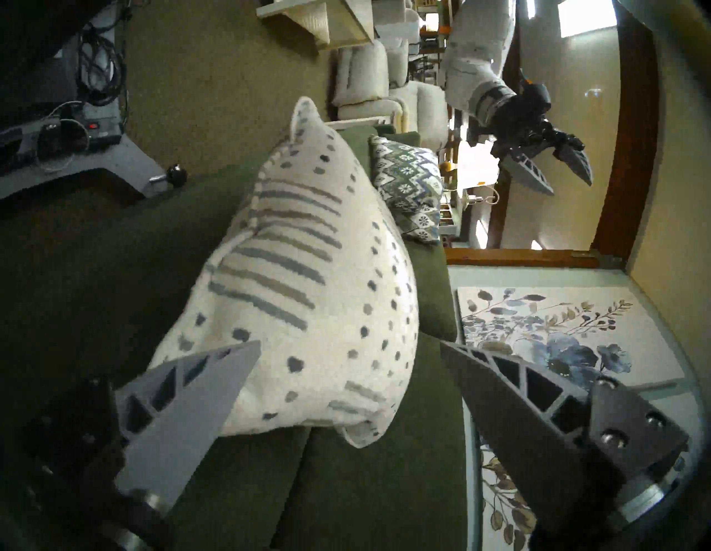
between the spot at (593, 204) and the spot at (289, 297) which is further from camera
spot at (593, 204)
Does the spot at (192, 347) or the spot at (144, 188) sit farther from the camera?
spot at (144, 188)
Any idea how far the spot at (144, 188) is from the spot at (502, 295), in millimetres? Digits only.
1887
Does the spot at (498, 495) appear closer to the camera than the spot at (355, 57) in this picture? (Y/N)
Y
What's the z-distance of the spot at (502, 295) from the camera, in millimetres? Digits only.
1693
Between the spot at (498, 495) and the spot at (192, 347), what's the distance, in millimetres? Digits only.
1147
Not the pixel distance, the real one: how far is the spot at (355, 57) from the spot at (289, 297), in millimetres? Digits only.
2807
